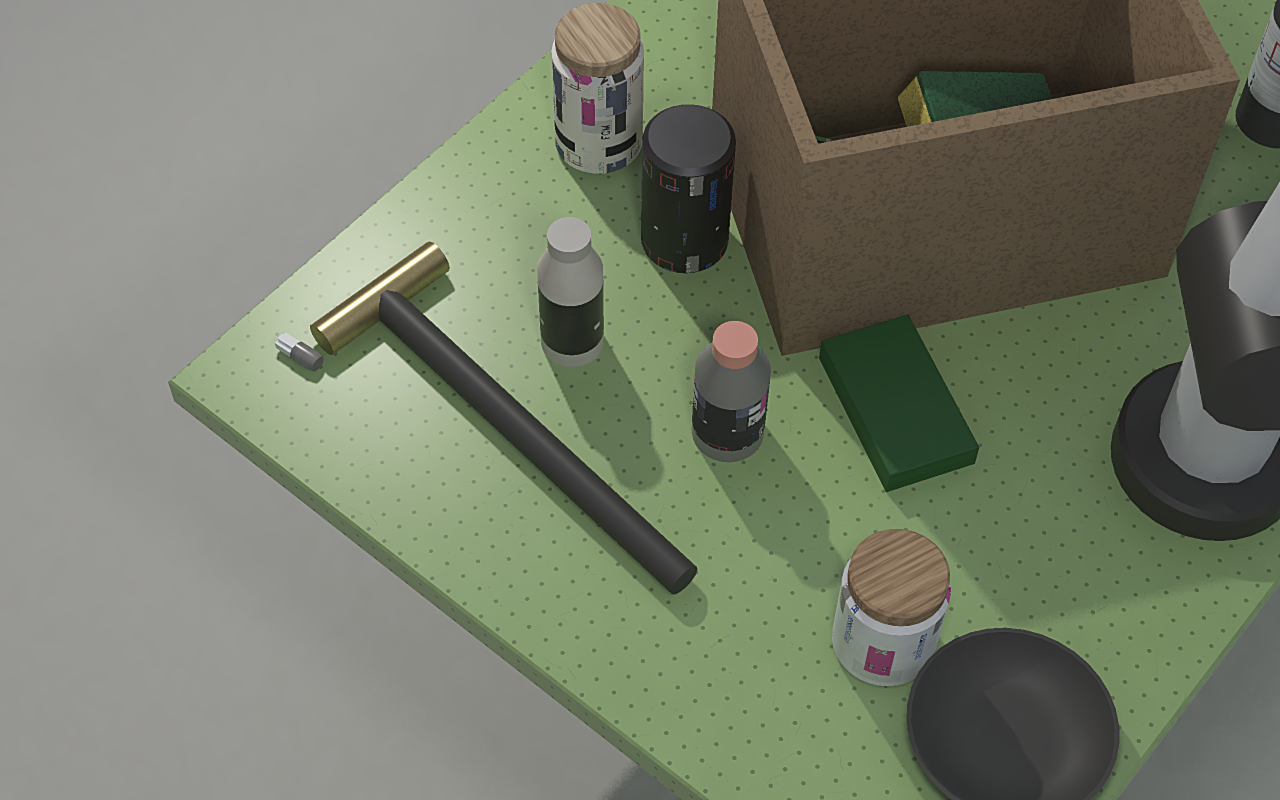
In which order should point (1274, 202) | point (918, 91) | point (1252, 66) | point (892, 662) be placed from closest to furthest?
point (1274, 202) < point (892, 662) < point (918, 91) < point (1252, 66)

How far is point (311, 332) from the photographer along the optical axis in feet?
5.033

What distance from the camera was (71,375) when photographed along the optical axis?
7.420ft

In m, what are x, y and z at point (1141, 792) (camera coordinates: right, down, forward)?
(0.477, 0.374, 2.015)

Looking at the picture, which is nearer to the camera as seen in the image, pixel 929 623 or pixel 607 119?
pixel 929 623

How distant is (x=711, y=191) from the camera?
1498 millimetres

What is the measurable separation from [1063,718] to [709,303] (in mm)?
403

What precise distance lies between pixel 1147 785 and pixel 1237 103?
69.4 centimetres

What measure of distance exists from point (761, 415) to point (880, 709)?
217 mm

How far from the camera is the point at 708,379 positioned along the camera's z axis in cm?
142.2

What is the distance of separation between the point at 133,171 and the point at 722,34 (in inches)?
43.37

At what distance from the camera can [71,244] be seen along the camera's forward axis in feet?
7.731

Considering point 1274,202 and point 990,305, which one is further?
point 990,305

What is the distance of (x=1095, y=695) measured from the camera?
137.0cm

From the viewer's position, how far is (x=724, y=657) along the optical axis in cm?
140.7

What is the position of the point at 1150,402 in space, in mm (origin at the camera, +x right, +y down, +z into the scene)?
(356, 2, 1478)

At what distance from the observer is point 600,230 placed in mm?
1599
